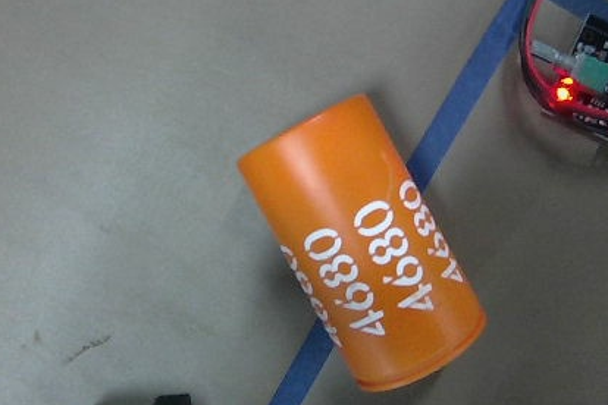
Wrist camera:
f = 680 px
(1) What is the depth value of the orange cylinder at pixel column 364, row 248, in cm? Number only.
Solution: 19.2
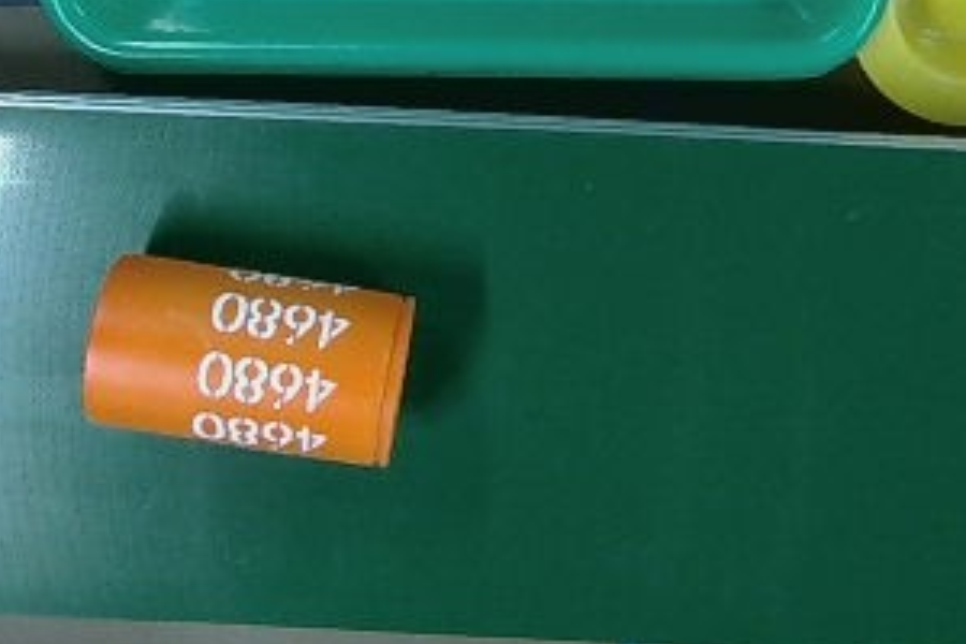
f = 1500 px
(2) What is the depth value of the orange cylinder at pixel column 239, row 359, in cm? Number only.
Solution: 38.8
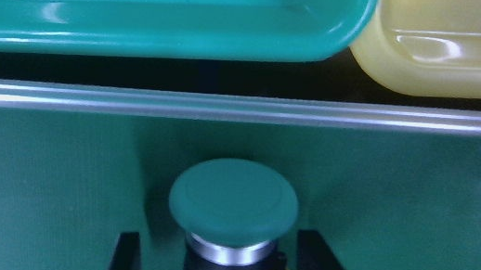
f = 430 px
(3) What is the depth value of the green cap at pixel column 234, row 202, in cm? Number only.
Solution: 13.7
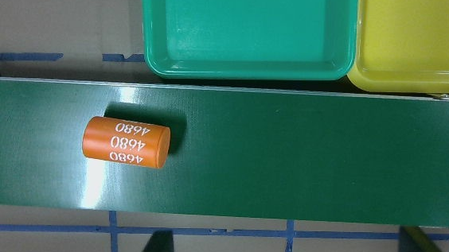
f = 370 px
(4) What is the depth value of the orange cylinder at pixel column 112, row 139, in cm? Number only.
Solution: 39.2
